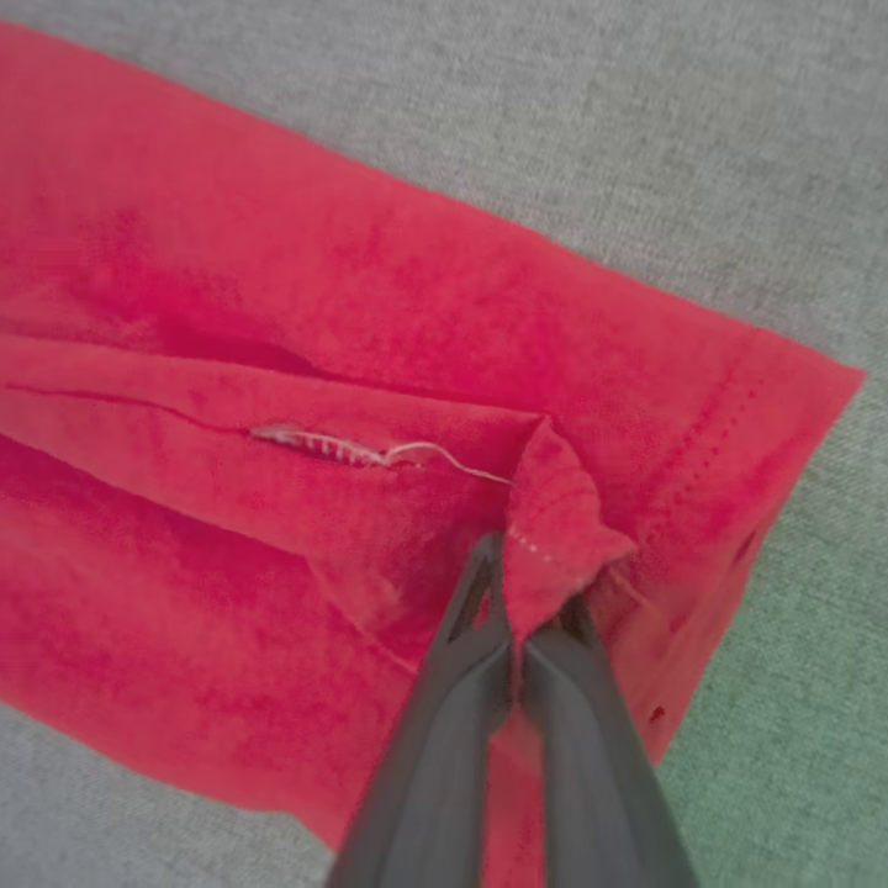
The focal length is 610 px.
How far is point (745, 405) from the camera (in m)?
0.103
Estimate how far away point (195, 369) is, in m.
0.119
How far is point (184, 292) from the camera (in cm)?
12.5
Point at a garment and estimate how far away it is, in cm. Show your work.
Position in the image: (109, 324)
Edge pixels: (68, 732), (312, 145)
Size in pixels = sqrt((312 - 68)^2 + (732 - 145)^2) = 636 px
Actual size: about 13.4 cm
Depth = focal length * actual size / size in pixels = 610 * 13.4 / 636 = 12.9 cm
